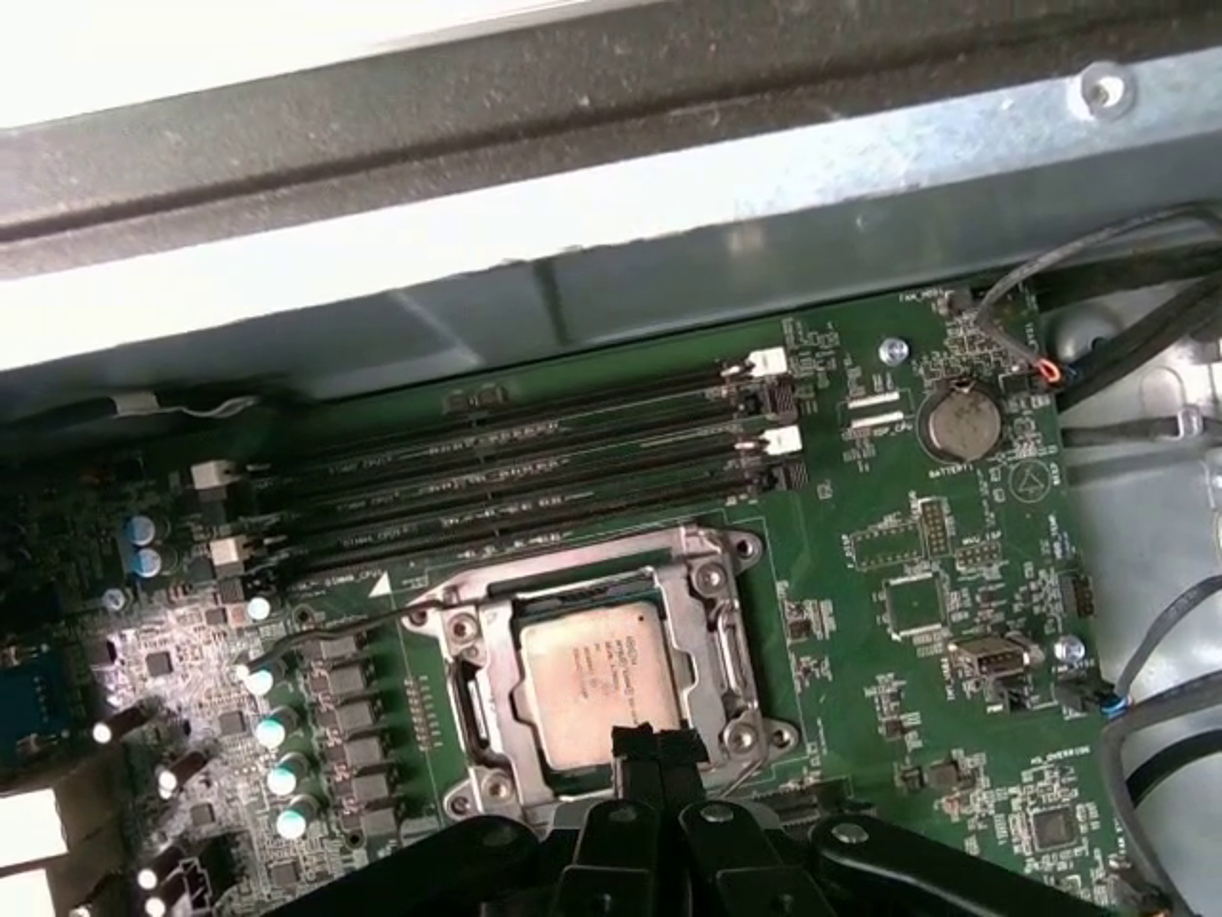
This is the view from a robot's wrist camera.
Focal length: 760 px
Operator: How wide must the gripper open to fit around the coin battery?
Robot: 2.3 cm.
Operator: From this vantage point, how far off is the coin battery?
Robot: 20.8 cm.
Operator: What is the direct line distance between the coin battery located at (959, 423) and the silvery cpu cover located at (720, 640)?
Robot: 8.9 cm.
